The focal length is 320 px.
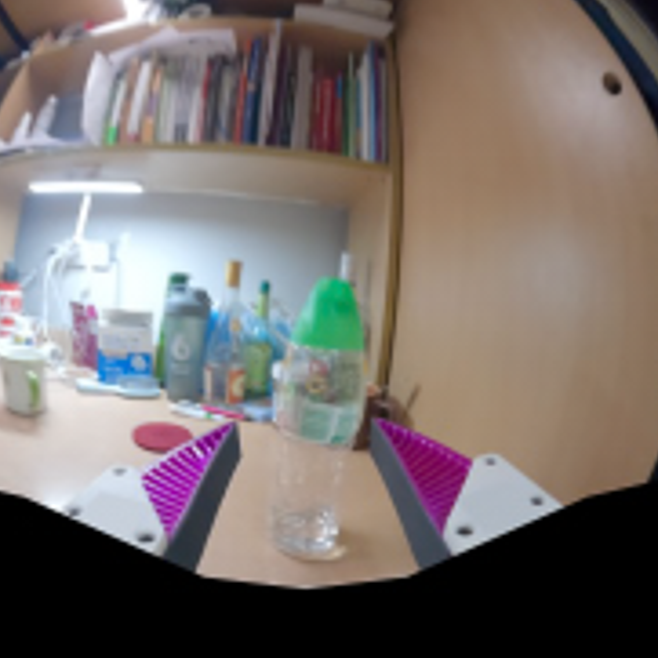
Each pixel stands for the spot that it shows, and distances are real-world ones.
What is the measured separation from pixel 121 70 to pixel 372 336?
2.607ft

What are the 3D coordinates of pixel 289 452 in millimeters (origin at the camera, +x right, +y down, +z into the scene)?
(-27, 89, 215)

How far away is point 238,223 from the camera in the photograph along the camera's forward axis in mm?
815

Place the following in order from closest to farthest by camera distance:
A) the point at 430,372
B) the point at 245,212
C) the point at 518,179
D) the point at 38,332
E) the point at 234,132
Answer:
the point at 518,179
the point at 430,372
the point at 234,132
the point at 38,332
the point at 245,212

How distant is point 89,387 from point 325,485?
0.506m

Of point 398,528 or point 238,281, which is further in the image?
point 238,281

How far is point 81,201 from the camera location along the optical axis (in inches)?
26.55

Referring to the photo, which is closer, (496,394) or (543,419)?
(543,419)

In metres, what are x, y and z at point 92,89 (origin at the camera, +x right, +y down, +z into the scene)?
(-0.482, -0.485, 0.359)

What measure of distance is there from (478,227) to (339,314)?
23.0cm

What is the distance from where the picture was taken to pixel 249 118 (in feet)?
1.495

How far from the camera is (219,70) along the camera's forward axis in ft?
1.478

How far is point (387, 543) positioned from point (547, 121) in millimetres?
415

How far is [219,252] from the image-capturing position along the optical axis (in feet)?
2.668

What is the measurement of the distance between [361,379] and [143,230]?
0.815m

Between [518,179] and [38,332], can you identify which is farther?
[38,332]

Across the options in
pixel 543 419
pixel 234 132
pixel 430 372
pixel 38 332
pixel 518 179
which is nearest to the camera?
pixel 543 419

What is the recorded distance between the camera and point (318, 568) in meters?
0.201

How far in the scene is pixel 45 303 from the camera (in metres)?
0.665

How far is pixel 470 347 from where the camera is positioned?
0.342 m

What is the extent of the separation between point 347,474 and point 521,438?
0.221 m

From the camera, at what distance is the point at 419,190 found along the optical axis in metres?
0.459

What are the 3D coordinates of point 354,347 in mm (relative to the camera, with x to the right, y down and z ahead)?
(17, 12, 212)
